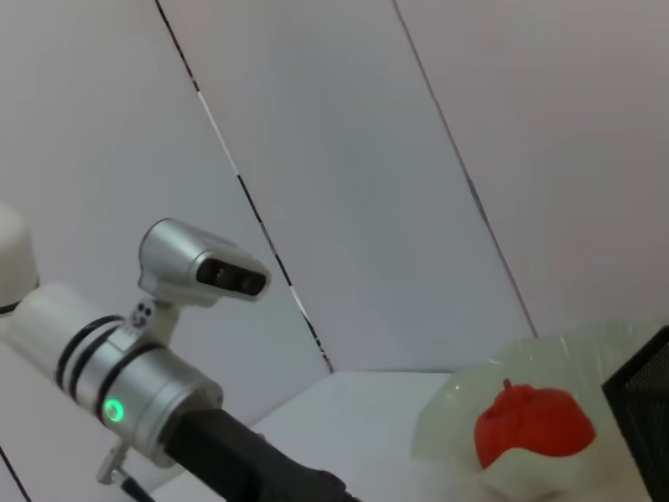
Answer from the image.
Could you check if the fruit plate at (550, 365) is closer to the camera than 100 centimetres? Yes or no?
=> yes
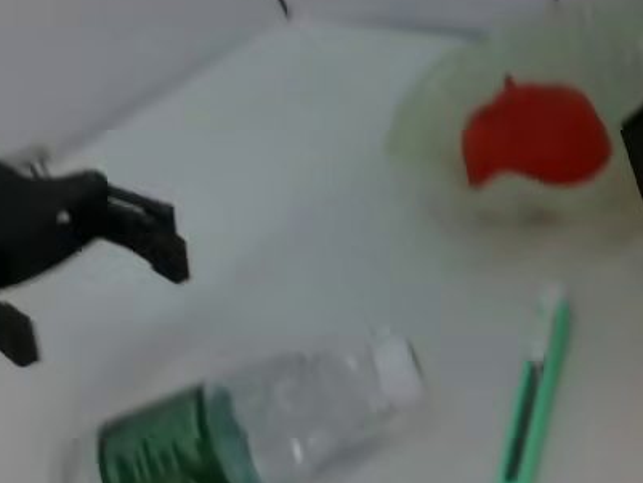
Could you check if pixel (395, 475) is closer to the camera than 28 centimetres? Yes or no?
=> no
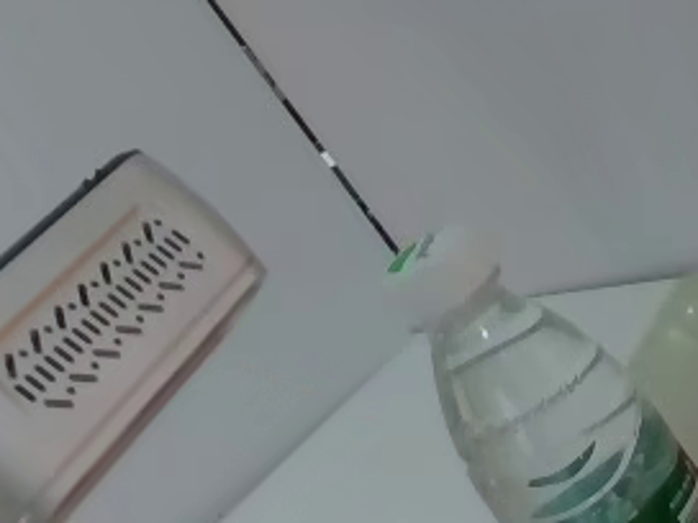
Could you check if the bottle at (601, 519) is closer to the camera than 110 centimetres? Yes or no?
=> yes
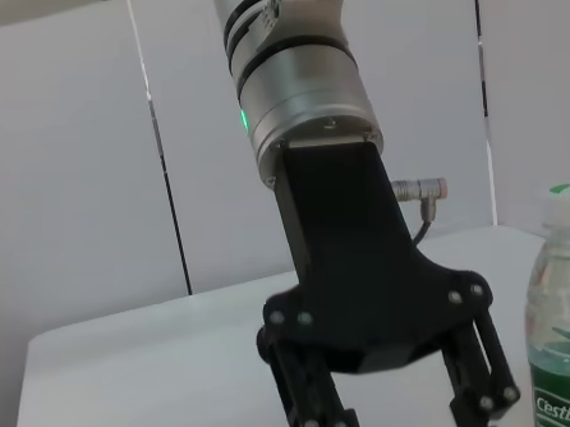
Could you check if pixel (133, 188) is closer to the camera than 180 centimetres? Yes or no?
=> yes
